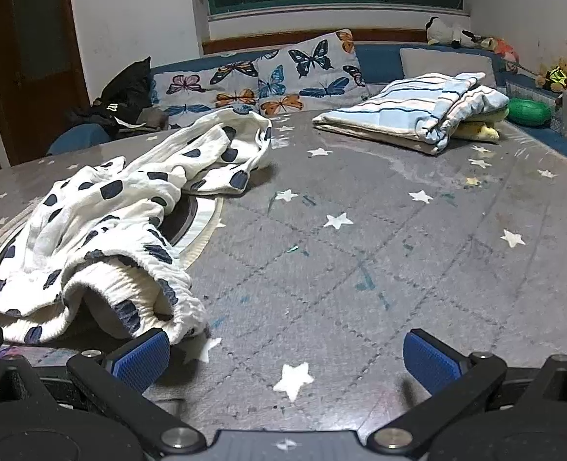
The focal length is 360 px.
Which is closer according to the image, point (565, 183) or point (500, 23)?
point (565, 183)

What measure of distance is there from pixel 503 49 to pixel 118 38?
7.917 feet

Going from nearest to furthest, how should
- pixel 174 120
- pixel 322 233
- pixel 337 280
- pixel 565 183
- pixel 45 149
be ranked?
pixel 337 280, pixel 322 233, pixel 565 183, pixel 174 120, pixel 45 149

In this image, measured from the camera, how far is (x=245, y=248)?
272 millimetres

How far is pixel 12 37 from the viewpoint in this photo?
179.6 centimetres

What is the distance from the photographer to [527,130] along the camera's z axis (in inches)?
56.17

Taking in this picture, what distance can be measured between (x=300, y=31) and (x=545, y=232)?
2.44 m

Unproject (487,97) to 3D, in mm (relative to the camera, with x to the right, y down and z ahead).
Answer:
(272, -180, 409)

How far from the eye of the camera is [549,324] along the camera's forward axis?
170 mm

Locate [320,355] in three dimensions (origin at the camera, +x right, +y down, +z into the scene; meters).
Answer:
(0.019, 0.065, 0.180)

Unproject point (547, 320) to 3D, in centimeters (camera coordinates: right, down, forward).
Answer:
(16.0, 5.3, 17.2)

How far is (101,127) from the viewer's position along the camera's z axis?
1.48 m

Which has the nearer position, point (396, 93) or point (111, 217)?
point (111, 217)

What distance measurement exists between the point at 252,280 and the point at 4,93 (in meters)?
2.81

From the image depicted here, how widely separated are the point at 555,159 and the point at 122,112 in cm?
170.3

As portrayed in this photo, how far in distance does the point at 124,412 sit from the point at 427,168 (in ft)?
1.22

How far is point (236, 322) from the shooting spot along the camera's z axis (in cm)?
20.7

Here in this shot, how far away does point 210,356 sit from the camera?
0.19 metres

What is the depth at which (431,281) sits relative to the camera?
0.714 feet

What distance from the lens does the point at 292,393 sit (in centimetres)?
16.2

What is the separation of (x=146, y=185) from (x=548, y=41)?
2323 millimetres

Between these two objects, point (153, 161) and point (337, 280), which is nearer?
point (337, 280)

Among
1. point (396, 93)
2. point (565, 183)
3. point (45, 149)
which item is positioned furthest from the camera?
point (45, 149)
